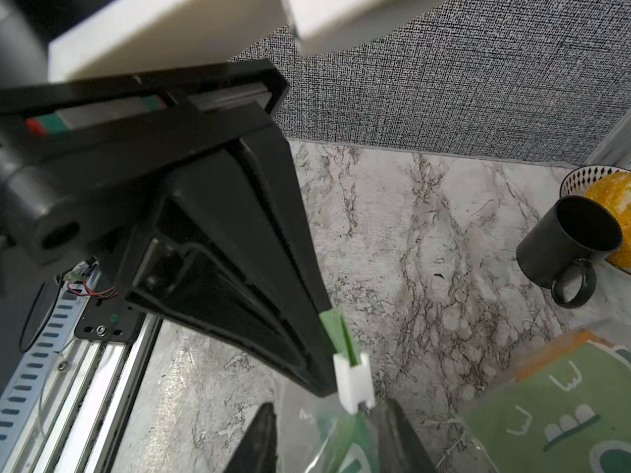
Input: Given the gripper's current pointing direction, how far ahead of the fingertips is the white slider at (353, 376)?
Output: Around 7 millimetres forward.
